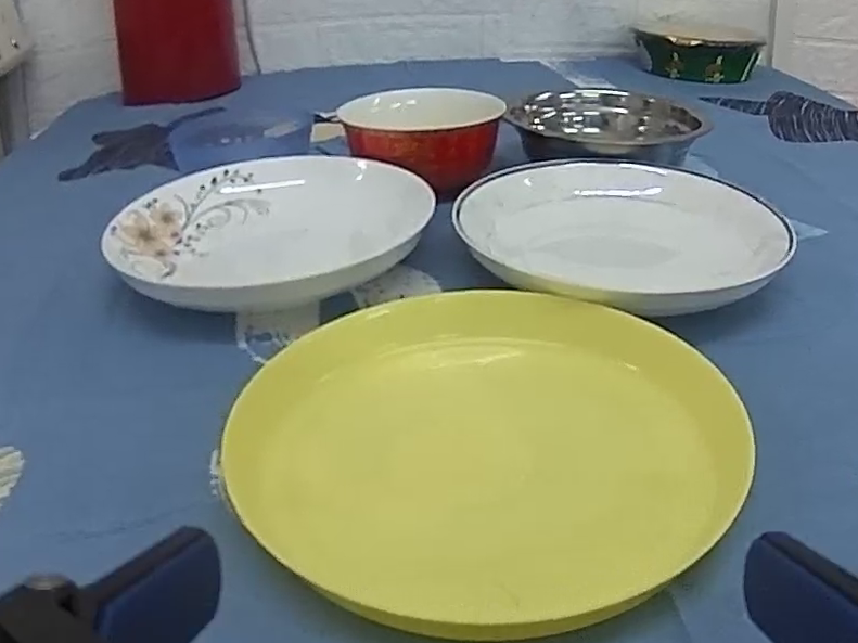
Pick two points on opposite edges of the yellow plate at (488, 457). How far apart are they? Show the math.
True size ≈ 17.6 cm
Edges: (219, 466), (754, 466)
Size in pixels = 754 - 219 = 535 px
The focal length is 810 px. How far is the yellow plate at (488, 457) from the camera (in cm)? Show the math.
Distance = focal length * true size / size in pixels = 810 * 17.6 / 535 = 26.6 cm
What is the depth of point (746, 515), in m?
0.261
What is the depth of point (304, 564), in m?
0.235
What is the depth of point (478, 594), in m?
0.229
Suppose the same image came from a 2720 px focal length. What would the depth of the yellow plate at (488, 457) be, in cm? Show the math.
Distance = focal length * true size / size in pixels = 2720 * 17.6 / 535 = 89.5 cm
